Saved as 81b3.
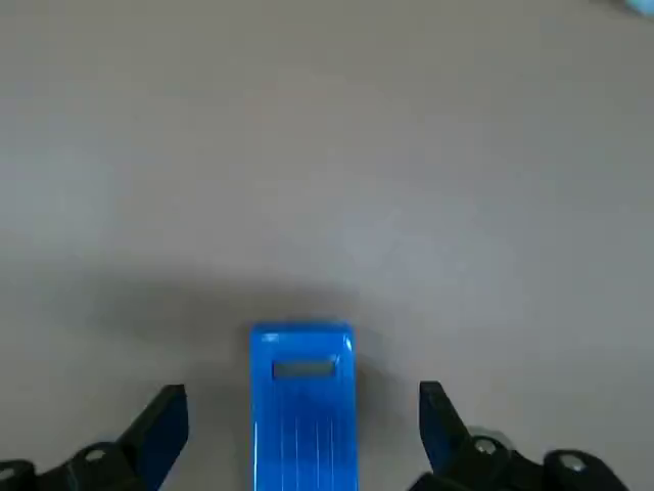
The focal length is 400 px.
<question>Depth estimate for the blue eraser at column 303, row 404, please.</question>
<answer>Around 18.7 cm.</answer>
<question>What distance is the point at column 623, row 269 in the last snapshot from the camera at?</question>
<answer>Around 23.0 cm.</answer>
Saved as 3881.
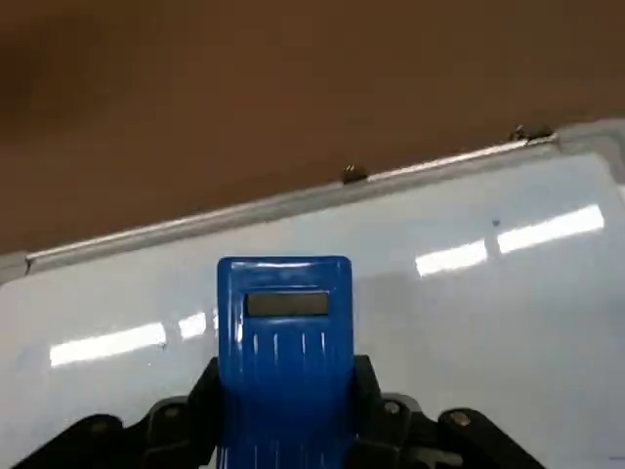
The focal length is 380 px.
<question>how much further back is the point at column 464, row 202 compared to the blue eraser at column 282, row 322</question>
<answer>Around 11.4 cm.</answer>
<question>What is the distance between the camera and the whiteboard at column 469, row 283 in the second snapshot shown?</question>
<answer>Around 23.0 cm.</answer>
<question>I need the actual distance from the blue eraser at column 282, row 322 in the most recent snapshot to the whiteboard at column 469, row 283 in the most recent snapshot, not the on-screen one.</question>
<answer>Around 14.6 cm.</answer>
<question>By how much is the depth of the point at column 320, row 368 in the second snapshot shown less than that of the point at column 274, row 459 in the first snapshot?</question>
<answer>5.6 cm.</answer>
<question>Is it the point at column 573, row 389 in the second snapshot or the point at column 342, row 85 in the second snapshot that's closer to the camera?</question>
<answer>The point at column 573, row 389 in the second snapshot.</answer>
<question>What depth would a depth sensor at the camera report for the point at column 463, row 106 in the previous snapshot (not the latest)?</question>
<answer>Around 23.7 cm.</answer>
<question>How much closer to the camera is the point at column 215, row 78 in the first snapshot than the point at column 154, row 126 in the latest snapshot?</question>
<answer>6.2 cm.</answer>
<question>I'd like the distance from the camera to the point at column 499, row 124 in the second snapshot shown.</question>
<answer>Around 26.3 cm.</answer>
